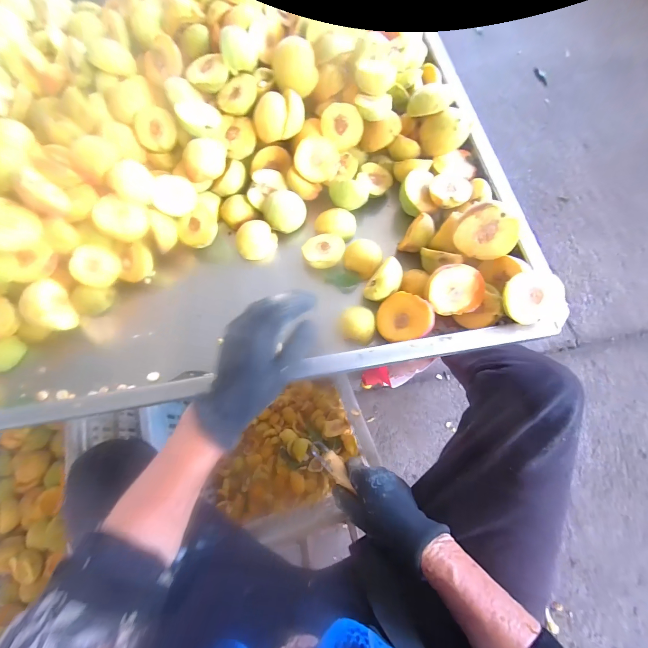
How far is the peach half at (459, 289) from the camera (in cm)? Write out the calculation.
Edge pixels: (426, 289), (485, 289)
Real size: about 7.3 cm
Size in pixels = 485 - 426 = 59 px
Focal length: about 310 px
Distance from the camera = focal length * real size / size in pixels = 310 * 7.3 / 59 = 38.4 cm
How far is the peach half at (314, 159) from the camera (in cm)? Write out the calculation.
Edge pixels: (316, 135), (316, 183)
Real size: about 7.2 cm
Size in pixels = 183 - 135 = 48 px
Distance from the camera = focal length * real size / size in pixels = 310 * 7.2 / 48 = 46.5 cm
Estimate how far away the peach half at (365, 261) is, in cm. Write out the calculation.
Edge pixels: (346, 247), (380, 265)
Real size: about 5.5 cm
Size in pixels = sqrt((380 - 346)^2 + (265 - 247)^2) = 38 px
Distance from the camera = focal length * real size / size in pixels = 310 * 5.5 / 38 = 44.9 cm
